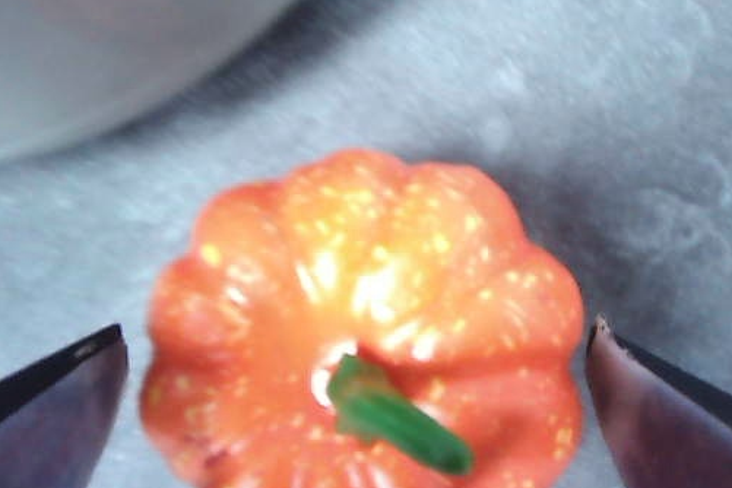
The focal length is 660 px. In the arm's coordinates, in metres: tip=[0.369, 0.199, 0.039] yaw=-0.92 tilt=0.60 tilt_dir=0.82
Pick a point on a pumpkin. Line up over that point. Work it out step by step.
Pumpkin: at (363, 306)
Where the gripper would land: (358, 342)
Offset right in the picture ≈ 0.004 m
Offset up in the picture ≈ 0.005 m
Picture right, in the arm's axes = (cos(yaw), sin(yaw)) = (cos(-0.92), sin(-0.92)) = (0.606, -0.796)
Picture up, in the arm's axes = (-sin(yaw), cos(yaw)) = (0.796, 0.606)
Move = offset right × picture right + offset up × picture up = 0.004 × (0.606, -0.796) + 0.005 × (0.796, 0.606) = (0.006, 0.000) m
New position = tip + move = (0.369, 0.199) + (0.006, 0.000) = (0.375, 0.199) m
Distance to move = √(0.006² + 0.000²) = 0.006 m
Lined up already (within 0.02 m)? 0.006 < 0.02, so yes
